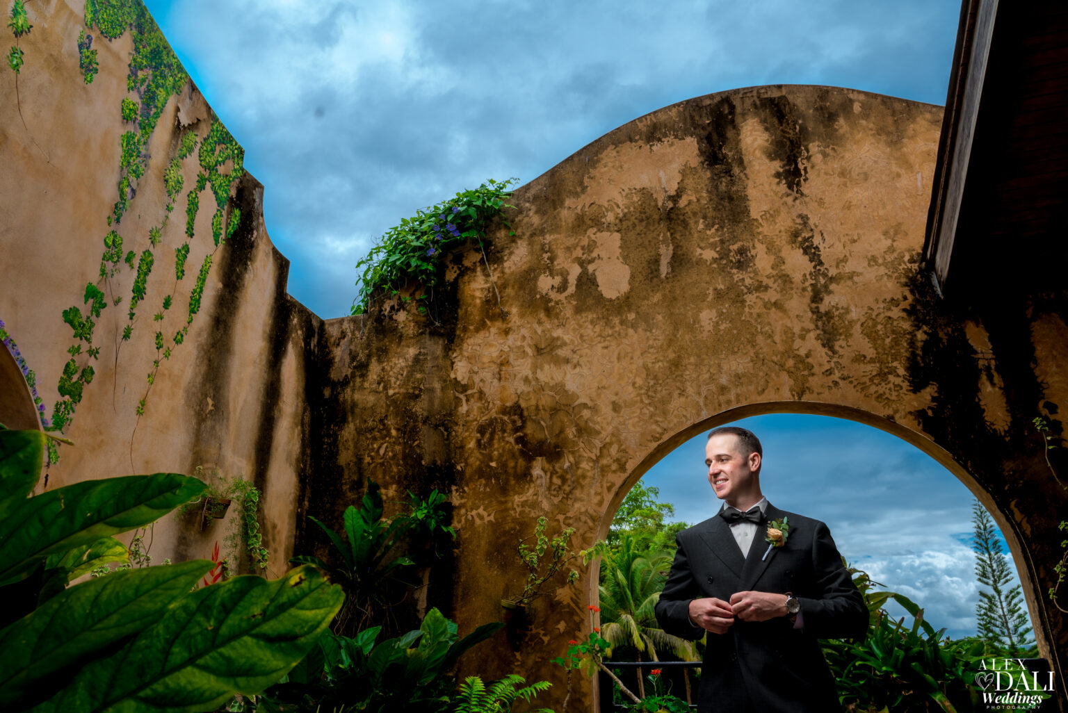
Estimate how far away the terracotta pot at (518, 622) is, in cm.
382.0
